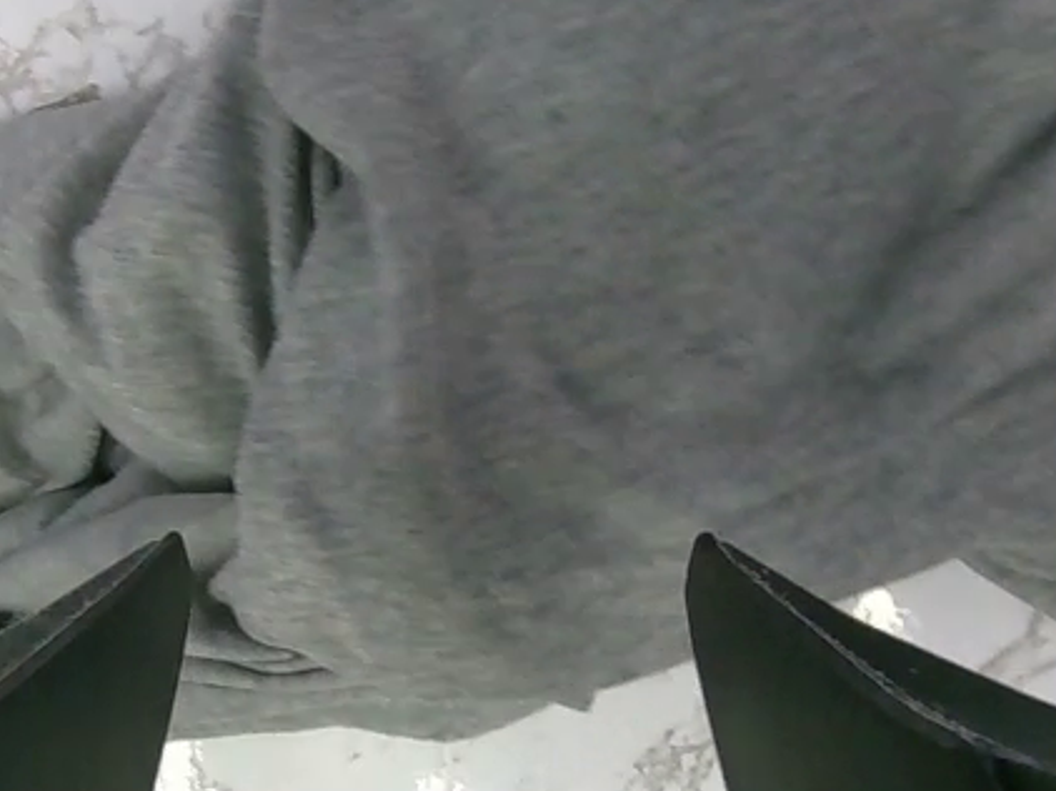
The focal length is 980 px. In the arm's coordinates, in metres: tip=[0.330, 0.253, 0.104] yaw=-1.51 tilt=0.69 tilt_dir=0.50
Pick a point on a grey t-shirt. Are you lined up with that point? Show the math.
Grey t-shirt: pixel (621, 191)
Going straight down, the gripper lands at: (470, 530)
Offset right in the image ≈ 0.020 m
Offset up in the image ≈ 0.055 m
Image right, in the arm's axes = (cos(yaw), sin(yaw)) = (cos(-1.51), sin(-1.51)) = (0.061, -0.998)
Image up, in the arm's axes = (-sin(yaw), cos(yaw)) = (0.998, 0.061)
Move = offset right * image right + offset up * image up = 0.020 * (0.061, -0.998) + 0.055 * (0.998, 0.061) = (0.056, -0.017) m
New position = tip + move = (0.330, 0.253) + (0.056, -0.017) = (0.386, 0.236) m
Length of the move = sqrt(0.056^2 + (-0.017)^2) = 0.059 m
Lined up (within 0.02 m)? 0.059 >= 0.02, so no
